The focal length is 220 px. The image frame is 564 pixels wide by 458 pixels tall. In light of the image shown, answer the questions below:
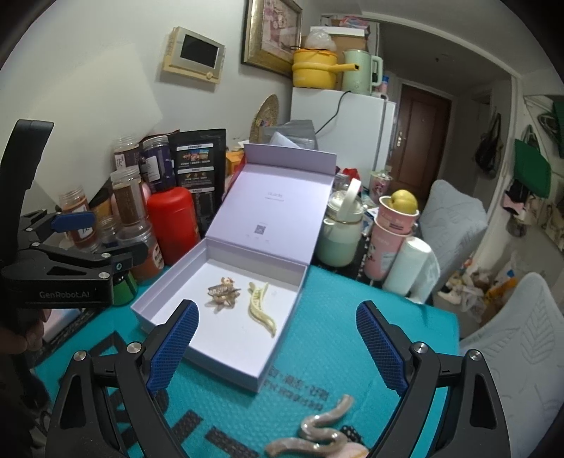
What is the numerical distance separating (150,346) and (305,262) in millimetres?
328

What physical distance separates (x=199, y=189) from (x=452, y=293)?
6.159ft

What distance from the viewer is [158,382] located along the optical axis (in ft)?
0.206

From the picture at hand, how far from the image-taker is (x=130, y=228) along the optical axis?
0.337 metres

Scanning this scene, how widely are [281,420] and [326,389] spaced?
0.078 m

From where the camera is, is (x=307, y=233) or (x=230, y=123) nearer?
(x=307, y=233)

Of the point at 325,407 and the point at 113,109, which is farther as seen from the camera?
the point at 113,109

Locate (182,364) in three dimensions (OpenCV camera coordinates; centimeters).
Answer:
(-14.0, 18.3, 26.0)

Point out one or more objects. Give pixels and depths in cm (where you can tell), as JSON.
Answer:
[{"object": "white roll", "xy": [408, 267], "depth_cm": 37.0}, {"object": "open lilac box", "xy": [282, 331], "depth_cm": 28.3}, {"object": "brown-gold hair clip", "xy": [224, 292], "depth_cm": 36.4}, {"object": "pale green kettle", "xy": [339, 231], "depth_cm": 42.3}, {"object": "beige wavy hair clip", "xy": [317, 429]}]

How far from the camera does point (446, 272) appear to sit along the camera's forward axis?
1.476 ft

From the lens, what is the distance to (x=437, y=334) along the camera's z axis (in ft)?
0.984

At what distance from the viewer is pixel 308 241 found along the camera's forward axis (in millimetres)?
399

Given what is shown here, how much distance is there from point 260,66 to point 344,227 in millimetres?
775

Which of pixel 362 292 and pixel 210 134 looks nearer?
pixel 362 292

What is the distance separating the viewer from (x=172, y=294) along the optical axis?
0.364m

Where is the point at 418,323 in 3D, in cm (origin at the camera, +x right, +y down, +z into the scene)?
(26.6, 15.8, 32.5)

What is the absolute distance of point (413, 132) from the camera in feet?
9.075

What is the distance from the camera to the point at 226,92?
642 mm
